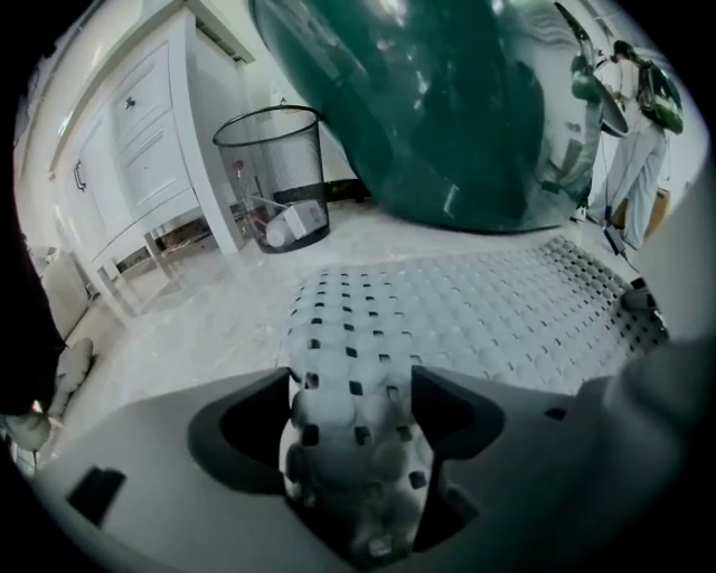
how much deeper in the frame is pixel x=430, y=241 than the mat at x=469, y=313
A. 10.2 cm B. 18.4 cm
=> B
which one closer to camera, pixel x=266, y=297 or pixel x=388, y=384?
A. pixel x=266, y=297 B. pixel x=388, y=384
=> B
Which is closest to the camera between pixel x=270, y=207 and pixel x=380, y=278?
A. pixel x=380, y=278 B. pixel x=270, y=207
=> A
